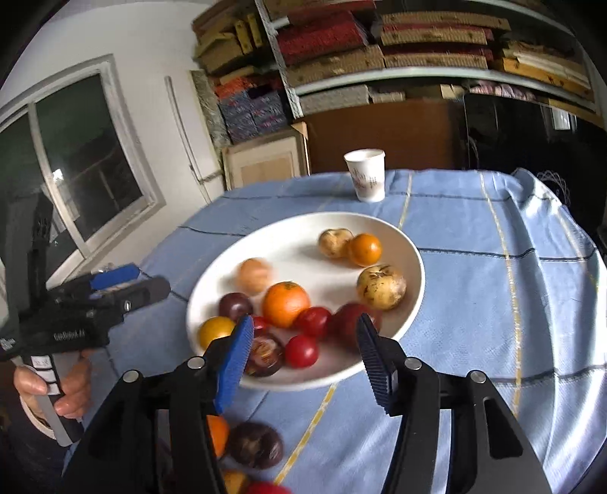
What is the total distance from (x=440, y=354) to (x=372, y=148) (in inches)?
45.52

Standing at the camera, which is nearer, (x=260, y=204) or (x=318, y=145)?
(x=260, y=204)

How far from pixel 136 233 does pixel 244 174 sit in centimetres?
79.0

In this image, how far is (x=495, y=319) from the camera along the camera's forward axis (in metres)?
0.16

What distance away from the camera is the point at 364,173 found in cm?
37.3

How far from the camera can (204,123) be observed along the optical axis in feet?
4.35

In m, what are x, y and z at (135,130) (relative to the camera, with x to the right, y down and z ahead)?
(-1.007, -0.764, 0.951)

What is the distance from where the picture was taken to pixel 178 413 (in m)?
0.05

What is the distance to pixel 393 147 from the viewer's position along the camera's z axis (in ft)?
3.38

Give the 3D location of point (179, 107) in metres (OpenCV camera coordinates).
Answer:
(-0.823, -0.992, 1.131)

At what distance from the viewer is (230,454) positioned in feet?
0.40

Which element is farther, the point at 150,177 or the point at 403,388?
the point at 150,177

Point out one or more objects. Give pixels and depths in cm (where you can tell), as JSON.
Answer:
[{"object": "blurred tan-orange fruit", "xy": [255, 274], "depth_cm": 25.2}, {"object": "white plate", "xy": [292, 243], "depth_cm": 33.7}, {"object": "blurred dark red fruit", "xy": [351, 317]}]

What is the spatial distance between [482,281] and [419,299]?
10.7 centimetres

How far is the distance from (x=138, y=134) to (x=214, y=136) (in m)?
0.58

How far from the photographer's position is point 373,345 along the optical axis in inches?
3.56

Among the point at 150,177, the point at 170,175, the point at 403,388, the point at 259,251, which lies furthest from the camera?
the point at 170,175

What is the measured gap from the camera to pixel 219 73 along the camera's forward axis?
1226 mm
